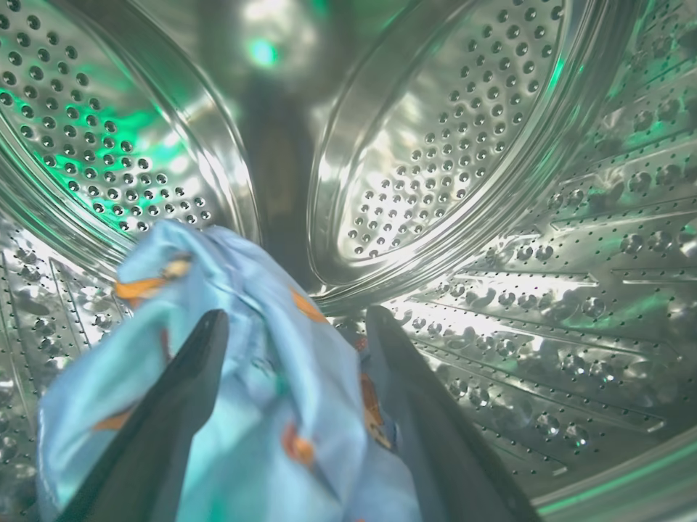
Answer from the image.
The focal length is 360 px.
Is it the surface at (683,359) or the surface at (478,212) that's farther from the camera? The surface at (478,212).
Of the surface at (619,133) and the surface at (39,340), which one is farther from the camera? The surface at (619,133).
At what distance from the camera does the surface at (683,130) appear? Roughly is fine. 24 cm.
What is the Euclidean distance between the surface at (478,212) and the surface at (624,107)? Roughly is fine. 13 cm.
